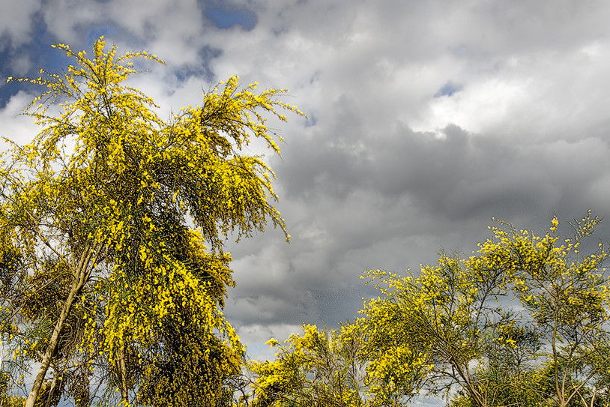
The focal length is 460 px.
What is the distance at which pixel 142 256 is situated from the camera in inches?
270

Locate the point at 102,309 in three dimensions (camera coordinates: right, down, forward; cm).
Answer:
(-326, 172, 682)

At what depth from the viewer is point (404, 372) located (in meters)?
13.9

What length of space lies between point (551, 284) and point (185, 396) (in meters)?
10.9

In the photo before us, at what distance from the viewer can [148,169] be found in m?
7.30

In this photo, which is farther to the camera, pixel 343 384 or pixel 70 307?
pixel 343 384

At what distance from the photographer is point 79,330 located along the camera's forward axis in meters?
5.34

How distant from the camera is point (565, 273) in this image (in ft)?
45.5

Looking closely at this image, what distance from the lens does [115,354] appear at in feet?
21.0

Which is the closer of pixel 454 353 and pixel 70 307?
pixel 70 307

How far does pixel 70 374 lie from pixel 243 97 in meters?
5.54

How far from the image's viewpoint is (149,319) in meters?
6.94

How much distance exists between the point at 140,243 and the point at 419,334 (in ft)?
35.6

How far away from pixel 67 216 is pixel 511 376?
14.3 meters

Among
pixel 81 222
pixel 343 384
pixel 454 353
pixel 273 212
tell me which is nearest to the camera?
pixel 81 222

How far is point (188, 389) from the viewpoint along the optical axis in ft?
28.5

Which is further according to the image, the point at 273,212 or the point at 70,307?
the point at 273,212

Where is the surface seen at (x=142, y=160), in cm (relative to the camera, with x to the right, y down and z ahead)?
(-263, -65, 718)

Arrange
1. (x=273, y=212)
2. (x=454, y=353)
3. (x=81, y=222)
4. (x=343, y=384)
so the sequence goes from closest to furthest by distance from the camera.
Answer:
(x=81, y=222) < (x=273, y=212) < (x=343, y=384) < (x=454, y=353)

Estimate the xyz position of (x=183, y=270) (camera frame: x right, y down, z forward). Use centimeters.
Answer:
(-208, 116, 745)

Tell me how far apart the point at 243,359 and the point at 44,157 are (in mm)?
6068

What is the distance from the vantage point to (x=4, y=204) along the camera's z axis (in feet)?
20.9

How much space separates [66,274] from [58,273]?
0.53ft
